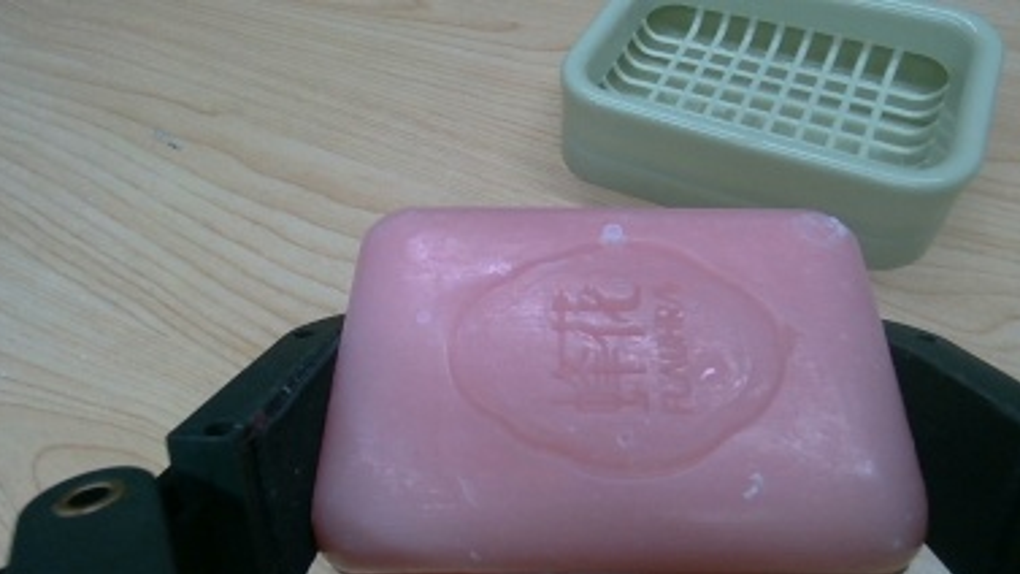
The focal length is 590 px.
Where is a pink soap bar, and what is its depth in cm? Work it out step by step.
Position in the image: (620, 393)
Edge pixels: (334, 393), (896, 393)
Apparent size = 896 − 334 = 562 px
Real size ≈ 7.1 cm
Depth = focal length × real size / apparent size = 590 × 7.1 / 562 = 7.5 cm
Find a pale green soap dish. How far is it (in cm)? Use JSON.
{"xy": [780, 115], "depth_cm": 19.5}
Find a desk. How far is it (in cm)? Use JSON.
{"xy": [188, 177], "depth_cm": 21.6}
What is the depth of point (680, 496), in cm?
6.7
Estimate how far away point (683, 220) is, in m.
0.08
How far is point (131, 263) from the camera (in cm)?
19.6
